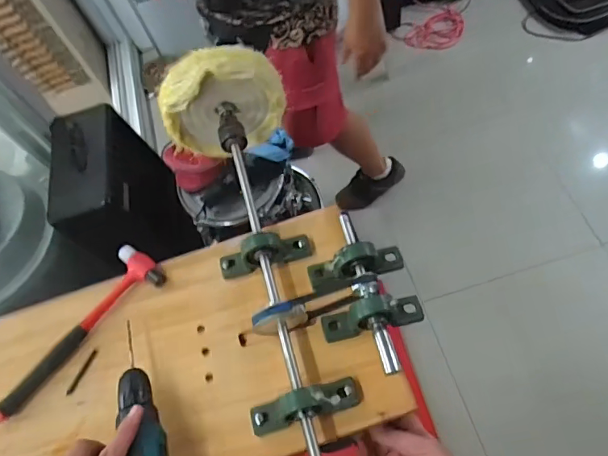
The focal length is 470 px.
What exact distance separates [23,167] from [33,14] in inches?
27.39

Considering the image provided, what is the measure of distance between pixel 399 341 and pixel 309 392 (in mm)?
973

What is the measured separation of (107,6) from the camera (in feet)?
6.71

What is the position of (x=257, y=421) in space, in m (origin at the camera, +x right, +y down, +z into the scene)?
(-0.052, 0.218, 0.523)

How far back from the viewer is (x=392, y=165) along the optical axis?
161.9 cm

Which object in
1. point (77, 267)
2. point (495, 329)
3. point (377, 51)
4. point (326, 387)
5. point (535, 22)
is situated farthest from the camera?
point (535, 22)

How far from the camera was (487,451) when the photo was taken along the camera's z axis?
1242mm

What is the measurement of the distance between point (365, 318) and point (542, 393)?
3.100ft

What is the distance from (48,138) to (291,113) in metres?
0.60

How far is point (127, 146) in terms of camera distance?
3.802 feet

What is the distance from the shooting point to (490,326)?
1.31 metres

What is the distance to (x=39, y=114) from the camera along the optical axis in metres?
1.12

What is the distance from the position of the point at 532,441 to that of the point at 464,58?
1529 mm

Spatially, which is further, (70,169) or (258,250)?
(70,169)

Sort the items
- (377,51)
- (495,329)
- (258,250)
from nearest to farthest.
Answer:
(258,250) < (377,51) < (495,329)

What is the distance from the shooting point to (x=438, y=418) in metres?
1.32

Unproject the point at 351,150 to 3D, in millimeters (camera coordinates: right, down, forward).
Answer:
(161, -265, 1587)

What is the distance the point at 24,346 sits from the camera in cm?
65.0

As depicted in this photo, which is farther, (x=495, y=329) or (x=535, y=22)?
(x=535, y=22)

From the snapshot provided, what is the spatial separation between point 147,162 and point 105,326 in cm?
67.3

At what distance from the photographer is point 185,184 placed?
1.16 m

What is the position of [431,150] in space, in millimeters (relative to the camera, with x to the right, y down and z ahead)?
(468, -285, 1707)

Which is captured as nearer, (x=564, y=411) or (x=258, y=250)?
(x=258, y=250)
